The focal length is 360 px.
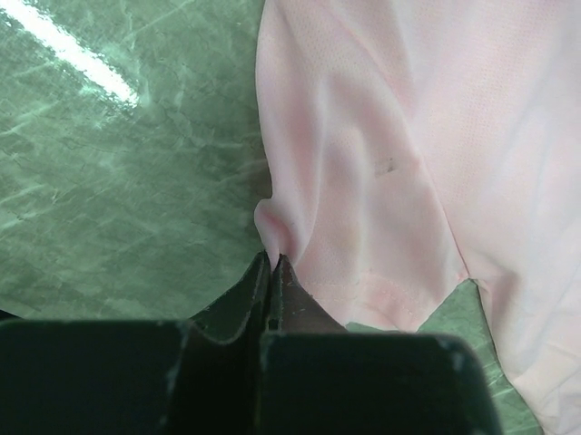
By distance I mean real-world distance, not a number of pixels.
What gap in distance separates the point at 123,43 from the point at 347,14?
3.18 inches

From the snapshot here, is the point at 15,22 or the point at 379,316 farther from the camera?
the point at 379,316

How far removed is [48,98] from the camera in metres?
0.124

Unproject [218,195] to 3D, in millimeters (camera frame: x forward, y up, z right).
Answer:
(156, 11, -31)

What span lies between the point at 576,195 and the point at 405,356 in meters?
0.231

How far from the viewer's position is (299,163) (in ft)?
0.495

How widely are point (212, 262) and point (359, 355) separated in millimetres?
146

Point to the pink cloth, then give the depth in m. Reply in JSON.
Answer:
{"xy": [390, 136], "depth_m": 0.157}

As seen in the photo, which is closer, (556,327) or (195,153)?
(195,153)

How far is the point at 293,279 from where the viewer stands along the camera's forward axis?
0.370 ft

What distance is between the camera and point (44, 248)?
0.490 ft

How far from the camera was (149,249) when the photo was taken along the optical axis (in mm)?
161

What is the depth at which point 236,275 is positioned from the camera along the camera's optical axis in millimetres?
178

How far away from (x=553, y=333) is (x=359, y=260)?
0.605 feet

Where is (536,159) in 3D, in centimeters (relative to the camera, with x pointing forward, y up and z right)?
(18.0, 3.1, 12.7)

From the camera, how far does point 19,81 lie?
12.0 centimetres

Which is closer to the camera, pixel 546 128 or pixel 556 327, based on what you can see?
pixel 546 128

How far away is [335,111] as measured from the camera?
0.482 feet
